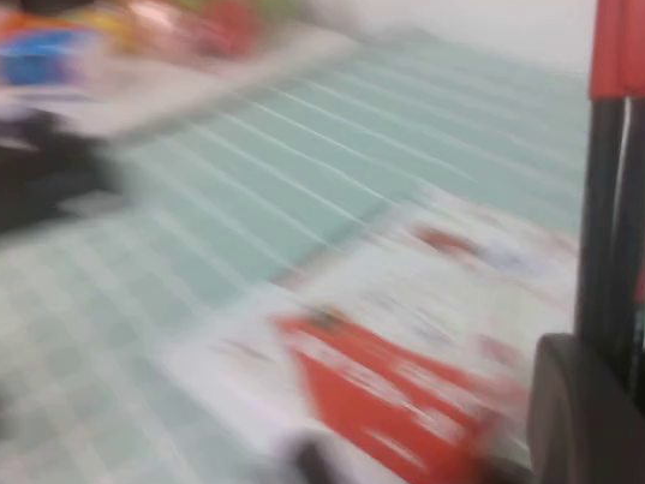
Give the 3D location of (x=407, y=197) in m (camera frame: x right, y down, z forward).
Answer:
(0.076, -0.040, 0.644)

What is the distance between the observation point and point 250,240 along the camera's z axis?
1.999 ft

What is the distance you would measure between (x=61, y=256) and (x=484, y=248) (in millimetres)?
350

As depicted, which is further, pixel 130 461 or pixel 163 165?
pixel 163 165

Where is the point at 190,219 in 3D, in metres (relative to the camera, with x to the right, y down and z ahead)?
(-0.119, -0.021, 0.654)

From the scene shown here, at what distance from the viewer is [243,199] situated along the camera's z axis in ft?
2.219

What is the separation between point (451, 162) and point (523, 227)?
5.32 inches

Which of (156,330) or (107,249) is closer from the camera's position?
(156,330)

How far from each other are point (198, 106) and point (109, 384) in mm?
479

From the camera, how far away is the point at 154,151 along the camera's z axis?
79.5 cm

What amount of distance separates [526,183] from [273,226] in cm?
22.7

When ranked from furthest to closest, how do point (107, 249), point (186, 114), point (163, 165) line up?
point (186, 114)
point (163, 165)
point (107, 249)

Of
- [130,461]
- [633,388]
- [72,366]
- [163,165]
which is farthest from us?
[163,165]

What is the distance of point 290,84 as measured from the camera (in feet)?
3.112

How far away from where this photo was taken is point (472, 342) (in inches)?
18.68

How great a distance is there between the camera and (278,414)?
0.428 meters

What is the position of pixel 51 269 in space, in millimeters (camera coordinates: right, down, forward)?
(-224, 23, 602)

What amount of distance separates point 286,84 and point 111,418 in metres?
0.604

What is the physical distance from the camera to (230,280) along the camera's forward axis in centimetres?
56.2

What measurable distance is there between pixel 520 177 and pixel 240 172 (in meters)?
0.271

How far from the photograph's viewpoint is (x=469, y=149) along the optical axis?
0.716 m

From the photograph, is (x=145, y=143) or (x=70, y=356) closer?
(x=70, y=356)

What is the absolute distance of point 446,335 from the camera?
0.481 m
